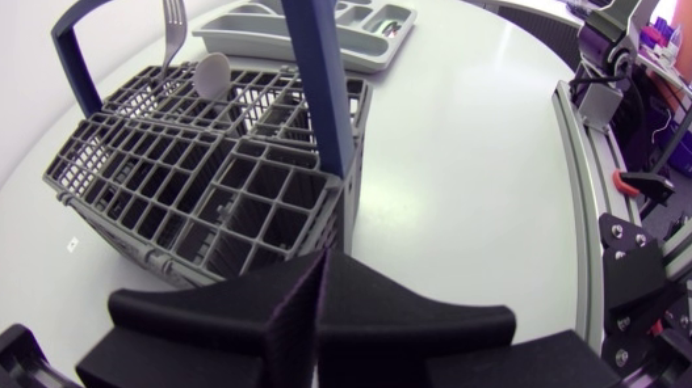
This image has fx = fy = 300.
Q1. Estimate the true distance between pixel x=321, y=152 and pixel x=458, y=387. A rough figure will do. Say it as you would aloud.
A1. ten centimetres

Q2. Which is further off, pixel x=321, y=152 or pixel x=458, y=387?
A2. pixel x=321, y=152

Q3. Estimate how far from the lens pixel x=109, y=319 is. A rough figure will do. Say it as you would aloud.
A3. nineteen centimetres

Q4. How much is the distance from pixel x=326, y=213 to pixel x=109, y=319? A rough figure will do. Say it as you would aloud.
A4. twenty-five centimetres

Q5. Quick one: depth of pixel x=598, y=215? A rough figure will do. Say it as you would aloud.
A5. twenty-one centimetres

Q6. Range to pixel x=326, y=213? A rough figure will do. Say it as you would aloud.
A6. twelve centimetres

